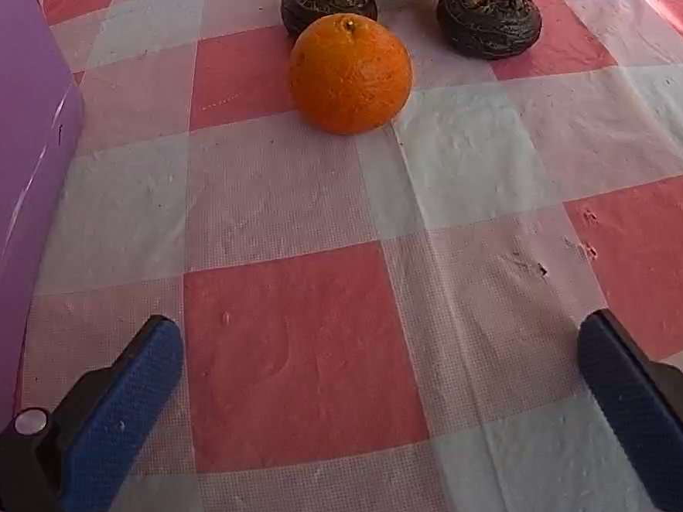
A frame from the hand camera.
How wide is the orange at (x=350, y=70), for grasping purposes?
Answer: 3.7 cm or so.
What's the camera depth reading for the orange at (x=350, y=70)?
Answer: Maybe 13.1 cm.
